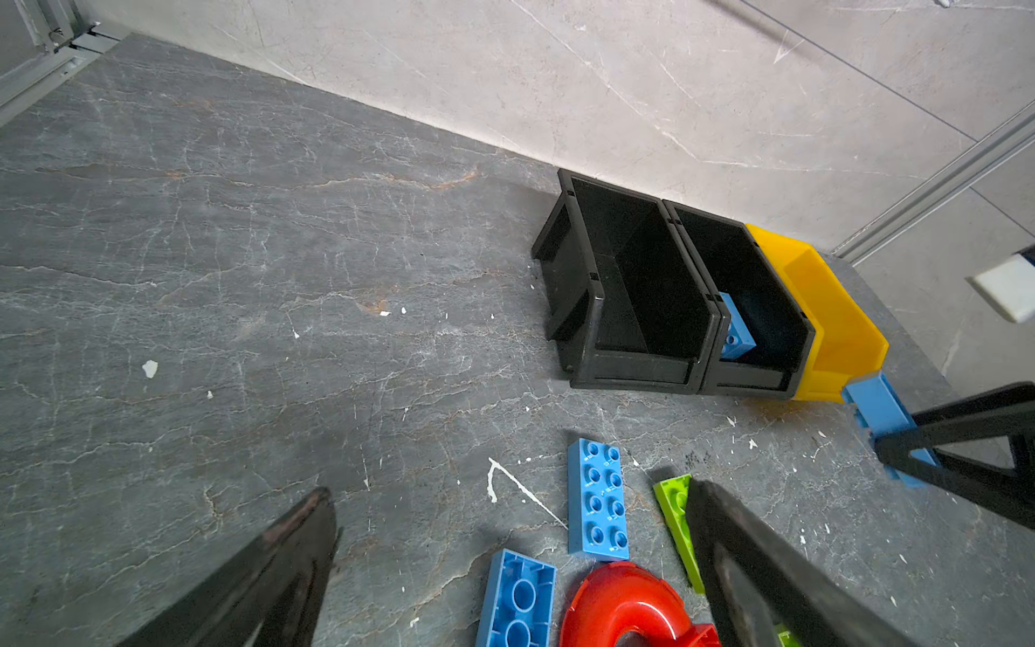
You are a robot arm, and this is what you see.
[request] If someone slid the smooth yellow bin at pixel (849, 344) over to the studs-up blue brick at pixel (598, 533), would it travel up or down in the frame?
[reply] Down.
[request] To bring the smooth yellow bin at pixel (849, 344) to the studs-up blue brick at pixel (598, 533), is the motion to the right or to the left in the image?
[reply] Left.
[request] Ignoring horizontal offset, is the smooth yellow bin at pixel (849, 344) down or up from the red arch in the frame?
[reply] Up.
